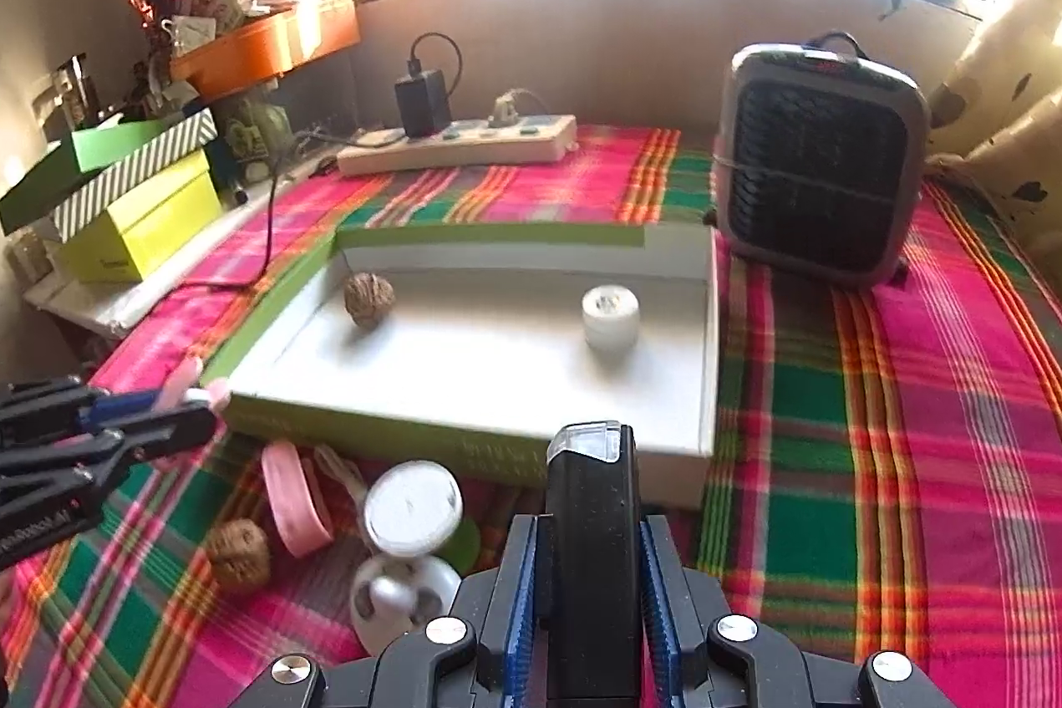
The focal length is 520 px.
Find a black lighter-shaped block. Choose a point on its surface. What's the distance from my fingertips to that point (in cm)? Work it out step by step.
Where the fingertips would meet: at (588, 543), depth ≈ 12.9 cm
Black lighter-shaped block: at (592, 569), depth ≈ 10.4 cm
Ahead = object depth − fingertip depth = 10.4 − 12.9 = -2.5 cm
Right of the fingertips ≈ 0.1 cm
Down from the fingertips ≈ -0.2 cm
Straight-line distance = √(ahead² + right² + down²) = √((-2.5)² + 0.1² + (-0.2)²) = 2.5 cm
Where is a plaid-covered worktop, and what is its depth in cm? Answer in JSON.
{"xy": [922, 469], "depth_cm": 18.6}
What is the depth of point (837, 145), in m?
0.216
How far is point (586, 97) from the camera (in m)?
0.540
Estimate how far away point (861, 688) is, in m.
0.064
